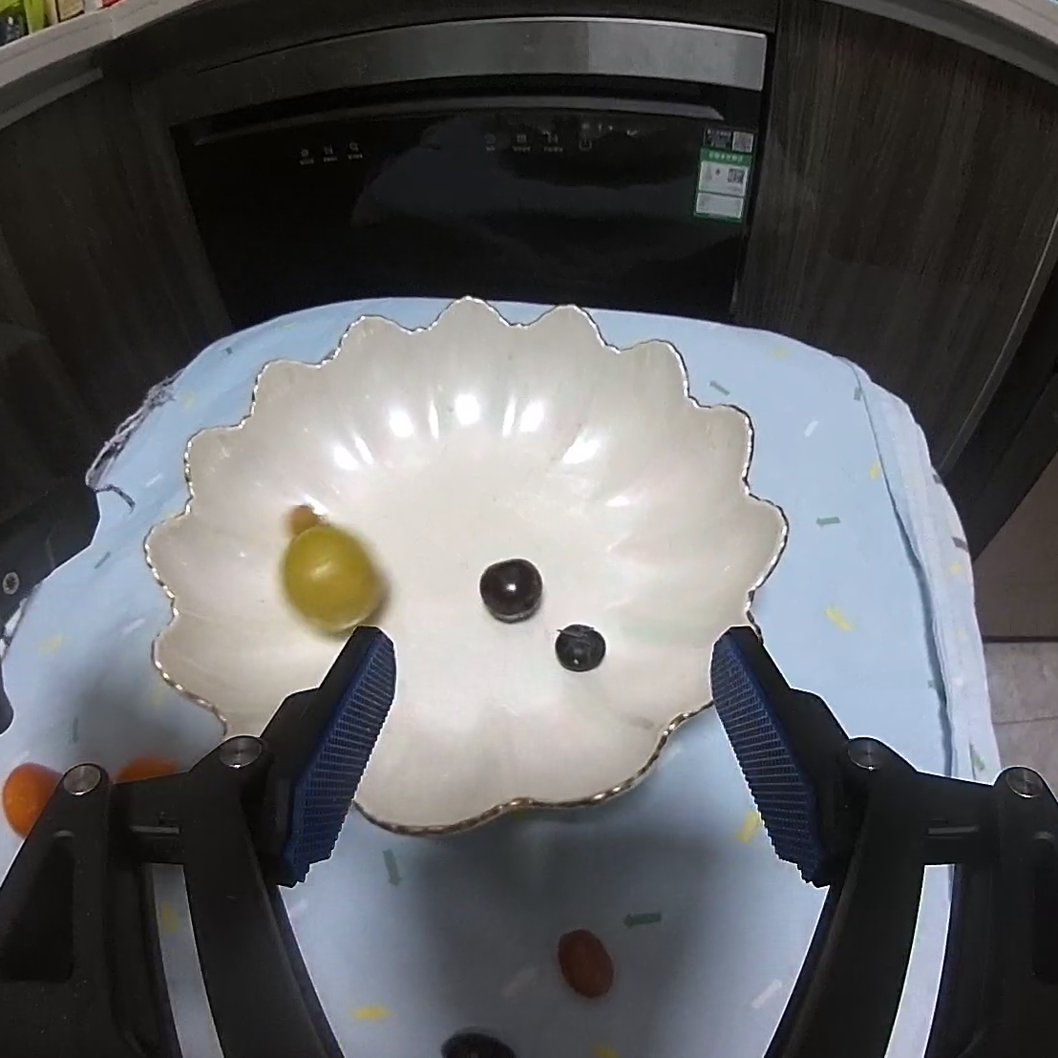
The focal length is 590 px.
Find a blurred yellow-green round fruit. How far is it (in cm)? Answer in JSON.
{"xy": [332, 580], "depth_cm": 23.3}
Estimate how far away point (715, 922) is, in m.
0.175
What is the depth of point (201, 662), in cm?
20.3
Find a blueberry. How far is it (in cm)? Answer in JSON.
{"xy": [581, 646], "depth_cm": 24.4}
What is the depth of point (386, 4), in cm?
35.0
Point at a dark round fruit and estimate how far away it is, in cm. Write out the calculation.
Position in the image: (512, 589)
Opposite edges: (504, 560), (520, 622)
Size in pixels = √((520 - 504)² + (622 - 560)²) = 64 px
Physical size ≈ 2.9 cm
Depth = focal length · physical size / size in pixels = 590 · 2.9 / 64 = 26.7 cm
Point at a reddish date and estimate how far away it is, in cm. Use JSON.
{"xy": [585, 962], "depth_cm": 16.0}
